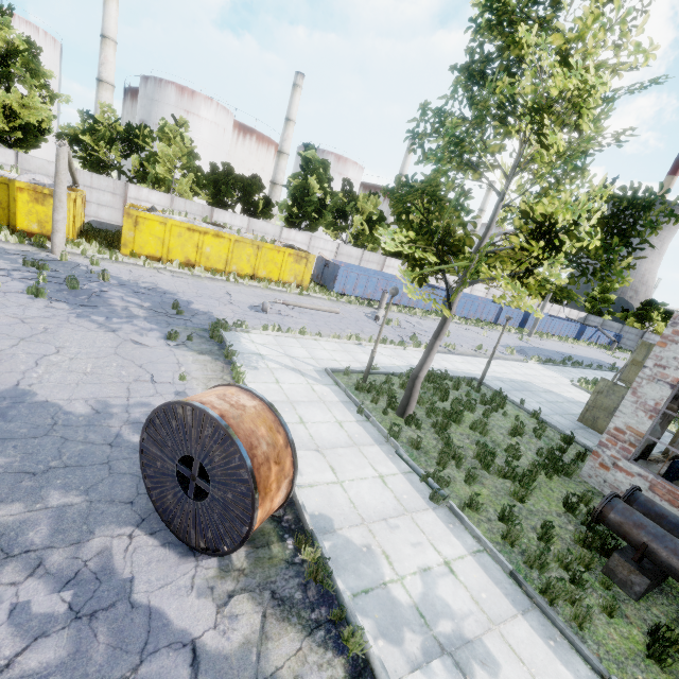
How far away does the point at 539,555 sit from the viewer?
6082mm

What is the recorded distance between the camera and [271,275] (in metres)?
23.5

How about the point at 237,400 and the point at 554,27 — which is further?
the point at 554,27

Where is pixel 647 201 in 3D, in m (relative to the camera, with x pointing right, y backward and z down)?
(6.55, -7.21, -2.94)

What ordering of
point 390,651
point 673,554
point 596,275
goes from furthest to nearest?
point 596,275 → point 673,554 → point 390,651

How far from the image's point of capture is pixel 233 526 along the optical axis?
13.7 feet

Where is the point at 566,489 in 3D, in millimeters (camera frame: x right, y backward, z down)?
(5890, -8828, 3904)

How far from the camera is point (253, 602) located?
13.5ft

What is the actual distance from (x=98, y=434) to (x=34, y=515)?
5.81 ft

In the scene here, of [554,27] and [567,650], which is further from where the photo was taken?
[554,27]

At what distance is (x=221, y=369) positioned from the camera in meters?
9.70

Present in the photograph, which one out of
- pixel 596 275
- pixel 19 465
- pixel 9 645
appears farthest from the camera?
pixel 596 275

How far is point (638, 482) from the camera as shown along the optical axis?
860 cm

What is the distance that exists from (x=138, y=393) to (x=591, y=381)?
2494 cm

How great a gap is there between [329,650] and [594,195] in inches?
368

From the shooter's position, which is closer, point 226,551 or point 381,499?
point 226,551

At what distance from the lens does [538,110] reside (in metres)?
5.84

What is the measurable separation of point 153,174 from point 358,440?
90.4 feet

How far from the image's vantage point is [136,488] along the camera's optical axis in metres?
5.25

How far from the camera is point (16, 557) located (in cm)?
394

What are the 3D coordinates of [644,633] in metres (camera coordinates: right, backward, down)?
(4.82, -5.36, 4.65)

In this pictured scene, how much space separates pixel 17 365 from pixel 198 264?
1496cm

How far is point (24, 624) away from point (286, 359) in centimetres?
876
